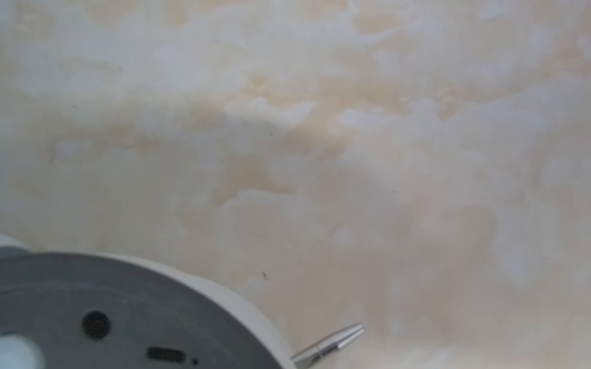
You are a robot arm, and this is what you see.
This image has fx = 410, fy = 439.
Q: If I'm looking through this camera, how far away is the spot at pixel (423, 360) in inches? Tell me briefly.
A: I'd estimate 5.2 inches.
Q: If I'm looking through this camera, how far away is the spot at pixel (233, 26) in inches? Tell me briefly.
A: I'd estimate 5.9 inches.
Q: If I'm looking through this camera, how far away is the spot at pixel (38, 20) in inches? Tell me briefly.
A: I'd estimate 6.1 inches.
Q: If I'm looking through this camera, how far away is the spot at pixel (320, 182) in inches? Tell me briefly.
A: I'd estimate 5.6 inches.
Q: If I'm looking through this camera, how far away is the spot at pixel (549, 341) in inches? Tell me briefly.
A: I'd estimate 5.1 inches.
